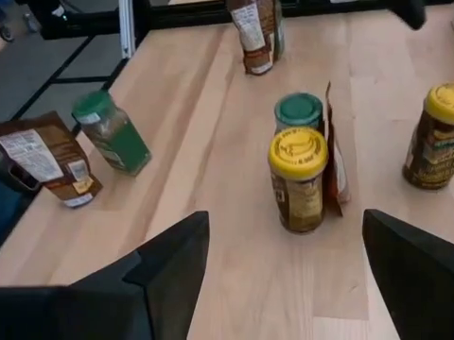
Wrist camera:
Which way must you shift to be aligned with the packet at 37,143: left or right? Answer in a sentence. In this image, the packet at 37,143 sits on the gripper's left.
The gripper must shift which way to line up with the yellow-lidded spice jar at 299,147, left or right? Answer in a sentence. For alignment with the yellow-lidded spice jar at 299,147, the direction of travel is right.
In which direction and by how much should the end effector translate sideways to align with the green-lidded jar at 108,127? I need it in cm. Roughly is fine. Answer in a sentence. The side-to-side move that centers the gripper on the green-lidded jar at 108,127 is 18 cm to the left.
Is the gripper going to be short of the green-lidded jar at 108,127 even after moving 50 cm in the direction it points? no
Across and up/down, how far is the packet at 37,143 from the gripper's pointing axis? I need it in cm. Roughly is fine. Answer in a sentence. The in-plane displacement from the gripper axis to the packet at 37,143 amounts to 25 cm to the left and 3 cm down.
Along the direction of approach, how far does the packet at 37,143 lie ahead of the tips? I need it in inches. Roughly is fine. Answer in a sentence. The packet at 37,143 lies ahead of the gripper tips, along the gripper axis, by 9 in.
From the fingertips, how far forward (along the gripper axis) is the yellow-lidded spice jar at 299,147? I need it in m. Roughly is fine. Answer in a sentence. The along-axis distance from the fingertips to the yellow-lidded spice jar at 299,147 works out to 0.14 m.
